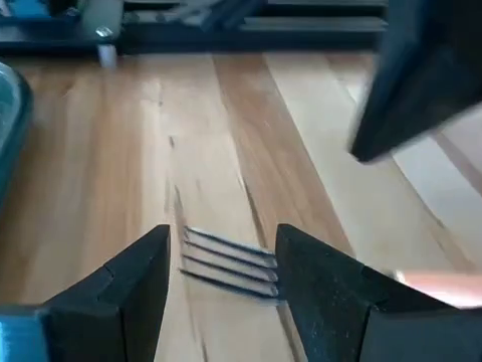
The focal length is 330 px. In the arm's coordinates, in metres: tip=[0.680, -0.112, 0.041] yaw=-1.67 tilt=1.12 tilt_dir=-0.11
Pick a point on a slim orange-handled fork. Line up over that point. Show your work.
Slim orange-handled fork: at (225, 263)
Spot straight below the gripper: (219, 295)
Offset right in the picture ≈ 0.003 m
Offset up in the picture ≈ 0.014 m
Picture right, in the arm's axes = (cos(yaw), sin(yaw)) = (cos(-1.67), sin(-1.67)) = (-0.099, -0.995)
Picture up, in the arm's axes = (-sin(yaw), cos(yaw)) = (0.995, -0.099)
Move = offset right × picture right + offset up × picture up = 0.003 × (-0.099, -0.995) + 0.014 × (0.995, -0.099) = (0.014, -0.004) m
Goal = tip + move = (0.680, -0.112) + (0.014, -0.004) = (0.694, -0.116) m
Distance to move = √(0.014² + (-0.004)²) = 0.015 m
Already lined up (within 0.02 m)? 0.015 < 0.02, so yes
